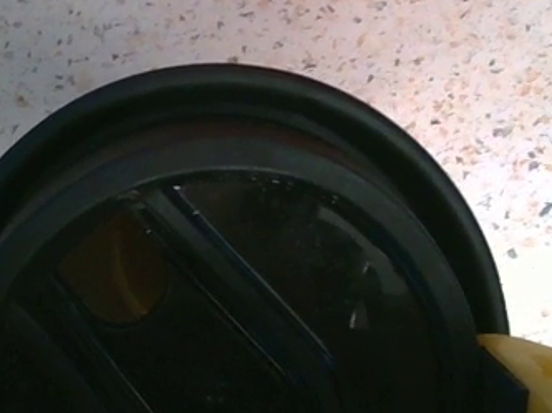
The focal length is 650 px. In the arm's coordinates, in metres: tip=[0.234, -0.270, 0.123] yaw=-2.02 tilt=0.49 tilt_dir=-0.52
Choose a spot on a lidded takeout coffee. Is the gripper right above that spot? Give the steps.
Lidded takeout coffee: at (224, 284)
Where the gripper would land: (215, 370)
Offset right in the picture ~ 0.001 m
Offset up in the picture ~ 0.014 m
Picture right, in the arm's axes = (cos(yaw), sin(yaw)) = (cos(-2.02), sin(-2.02)) = (-0.434, -0.901)
Picture up, in the arm's axes = (-sin(yaw), cos(yaw)) = (0.901, -0.434)
Move = offset right * picture right + offset up * picture up = 0.001 * (-0.434, -0.901) + 0.014 * (0.901, -0.434) = (0.012, -0.007) m
Goal = tip + move = (0.234, -0.270) + (0.012, -0.007) = (0.246, -0.277) m
Distance to move = sqrt(0.012**2 + (-0.007)**2) = 0.014 m
Lined up (within 0.02 m)? 0.014 < 0.02, so yes
